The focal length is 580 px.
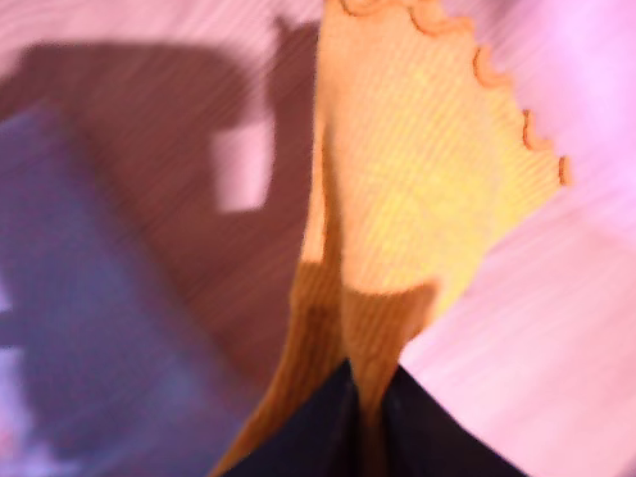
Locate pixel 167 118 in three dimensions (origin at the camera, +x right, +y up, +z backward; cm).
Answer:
(-5.6, 4.5, -22.1)

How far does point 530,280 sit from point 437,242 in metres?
0.129

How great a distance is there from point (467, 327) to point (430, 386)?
28 mm

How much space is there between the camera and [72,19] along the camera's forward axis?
21.8 centimetres

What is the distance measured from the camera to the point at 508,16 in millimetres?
238

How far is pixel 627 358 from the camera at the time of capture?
0.239 meters

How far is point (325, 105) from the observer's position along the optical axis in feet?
0.443

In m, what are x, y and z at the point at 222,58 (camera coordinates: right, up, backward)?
(-0.036, 0.068, -0.224)

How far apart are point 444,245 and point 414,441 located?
0.153 feet

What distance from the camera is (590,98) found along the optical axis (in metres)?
0.236

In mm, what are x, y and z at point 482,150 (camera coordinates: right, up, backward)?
(38, 20, -132)

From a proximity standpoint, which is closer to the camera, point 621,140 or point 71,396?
point 71,396

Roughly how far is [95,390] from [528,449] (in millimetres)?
169

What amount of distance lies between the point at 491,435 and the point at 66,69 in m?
0.214

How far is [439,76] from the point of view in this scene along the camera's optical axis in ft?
0.440

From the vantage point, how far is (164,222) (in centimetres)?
21.8

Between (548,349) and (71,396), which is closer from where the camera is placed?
(71,396)

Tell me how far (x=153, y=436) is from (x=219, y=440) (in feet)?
0.075

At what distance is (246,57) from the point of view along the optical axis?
0.225 m

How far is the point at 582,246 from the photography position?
23.8cm
